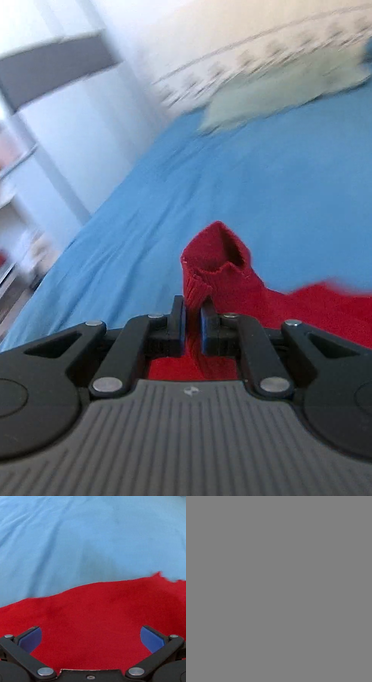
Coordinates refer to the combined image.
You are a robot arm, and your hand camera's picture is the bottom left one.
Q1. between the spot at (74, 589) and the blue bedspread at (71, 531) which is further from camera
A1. the blue bedspread at (71, 531)

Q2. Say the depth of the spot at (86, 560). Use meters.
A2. 0.300 m

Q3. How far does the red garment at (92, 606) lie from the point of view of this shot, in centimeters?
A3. 24.4 cm

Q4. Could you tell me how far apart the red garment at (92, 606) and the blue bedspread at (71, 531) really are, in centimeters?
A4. 20.2 cm

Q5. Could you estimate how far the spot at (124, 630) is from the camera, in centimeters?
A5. 22.5 cm

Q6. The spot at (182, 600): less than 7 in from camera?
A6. no

